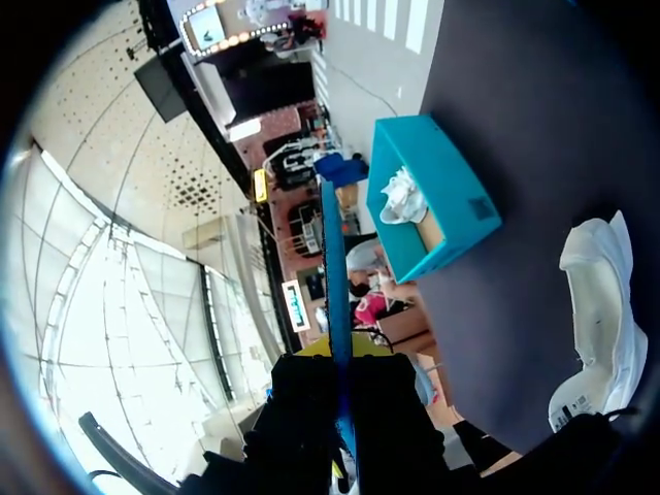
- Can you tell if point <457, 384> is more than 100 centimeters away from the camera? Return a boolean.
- false
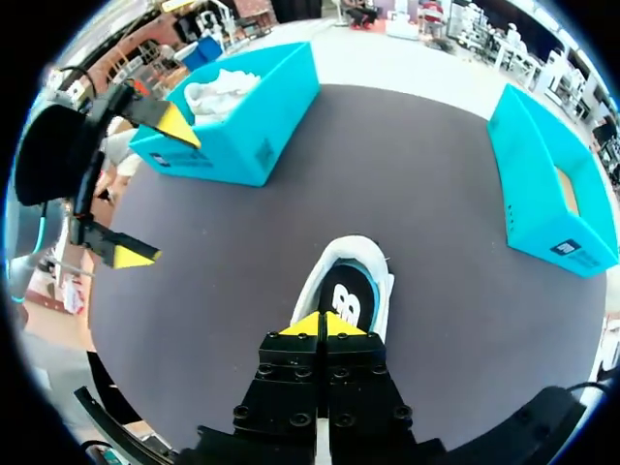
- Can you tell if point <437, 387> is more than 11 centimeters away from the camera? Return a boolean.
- true
